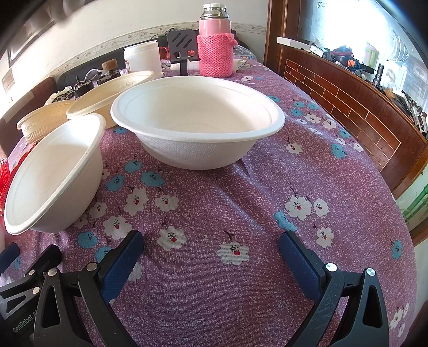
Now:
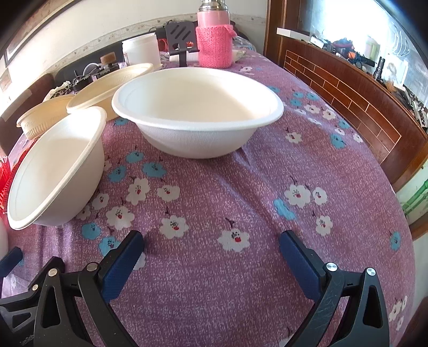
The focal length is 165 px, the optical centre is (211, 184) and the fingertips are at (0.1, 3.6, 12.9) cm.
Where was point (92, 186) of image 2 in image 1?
[90, 194]
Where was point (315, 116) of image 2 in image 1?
[316, 126]
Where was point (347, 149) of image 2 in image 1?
[348, 159]
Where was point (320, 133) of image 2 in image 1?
[321, 143]
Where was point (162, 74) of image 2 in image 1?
[162, 82]
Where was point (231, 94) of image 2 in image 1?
[231, 104]
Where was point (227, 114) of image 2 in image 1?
[227, 125]
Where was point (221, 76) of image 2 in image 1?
[222, 85]
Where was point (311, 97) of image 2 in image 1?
[311, 106]
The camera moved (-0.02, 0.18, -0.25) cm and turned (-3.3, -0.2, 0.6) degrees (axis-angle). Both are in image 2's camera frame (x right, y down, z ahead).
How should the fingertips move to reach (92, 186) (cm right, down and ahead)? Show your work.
Match in image 1: (90, 194)
Lens distortion: too large to triangulate
Estimated depth ~ 12.0 cm
Right of the camera ~ -10.7 cm
Down from the camera ~ 0.2 cm
Offset = (right, down, depth) - fingertips = (-10.7, 0.2, 12.0) - (0.1, 3.6, 12.9) = (-10.8, -3.4, -0.9) cm
Would the fingertips close on that exact spot? no
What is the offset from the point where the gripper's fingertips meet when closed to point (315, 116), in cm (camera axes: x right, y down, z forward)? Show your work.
Match in image 1: (316, 126)
Lens distortion: too large to triangulate
Estimated depth ~ 19.0 cm
Right of the camera ~ 15.3 cm
Down from the camera ~ -9.9 cm
Offset = (right, down, depth) - fingertips = (15.3, -9.9, 19.0) - (0.1, 3.6, 12.9) = (15.2, -13.5, 6.1) cm
Would the fingertips close on that exact spot? no
